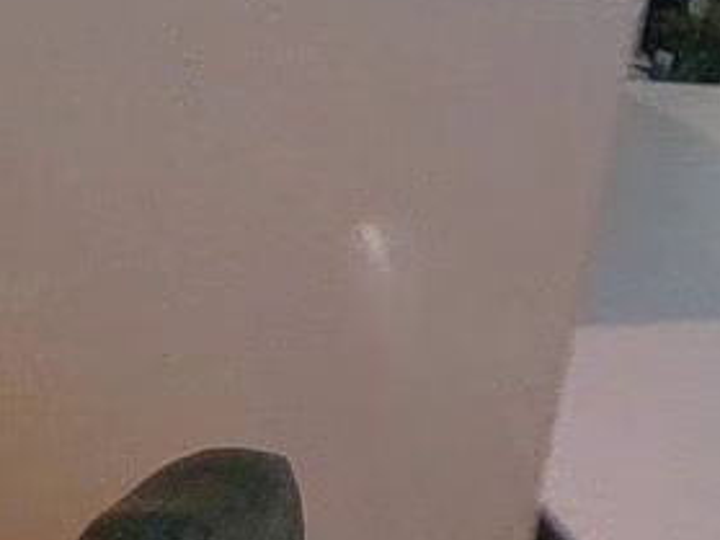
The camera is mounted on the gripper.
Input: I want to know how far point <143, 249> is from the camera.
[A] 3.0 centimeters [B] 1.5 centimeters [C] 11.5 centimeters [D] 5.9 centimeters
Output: C
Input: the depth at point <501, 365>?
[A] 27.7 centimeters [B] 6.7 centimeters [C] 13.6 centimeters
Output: C
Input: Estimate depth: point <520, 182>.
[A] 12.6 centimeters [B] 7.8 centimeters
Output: A
